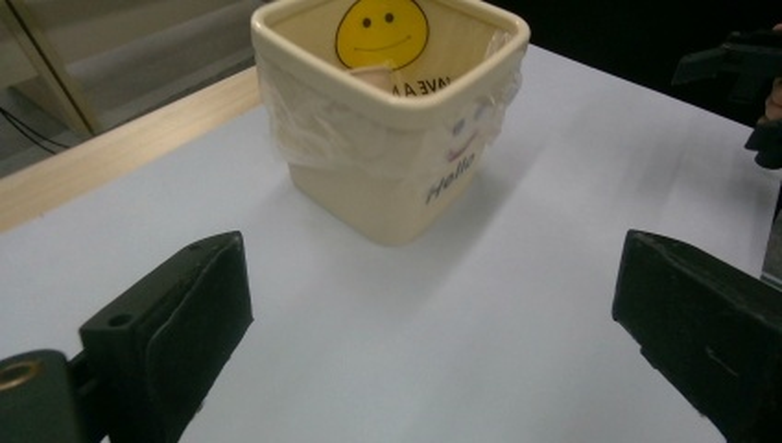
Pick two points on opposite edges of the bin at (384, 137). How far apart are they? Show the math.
True size ≈ 18.2 cm
Edge pixels: (272, 122), (500, 122)
Size in pixels = 500 - 272 = 228 px
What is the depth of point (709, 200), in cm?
39.9
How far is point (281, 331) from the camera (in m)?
0.282
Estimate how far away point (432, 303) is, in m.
0.305
